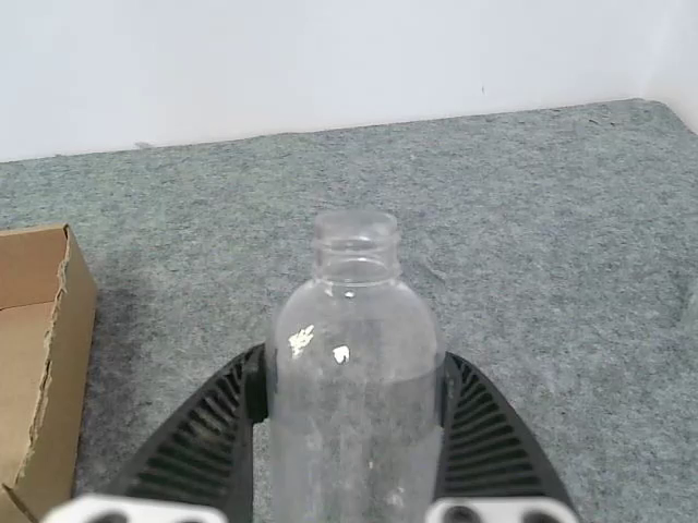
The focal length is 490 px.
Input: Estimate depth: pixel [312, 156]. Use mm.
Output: 402 mm, roughly.
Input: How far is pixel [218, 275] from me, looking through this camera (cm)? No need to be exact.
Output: I'd say 31 cm.
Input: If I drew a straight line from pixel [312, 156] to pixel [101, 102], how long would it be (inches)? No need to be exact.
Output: About 7 in.
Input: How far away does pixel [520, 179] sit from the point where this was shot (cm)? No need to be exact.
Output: It's 39 cm away.
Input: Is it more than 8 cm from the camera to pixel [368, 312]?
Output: Yes.
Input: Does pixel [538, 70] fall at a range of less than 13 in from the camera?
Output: No.
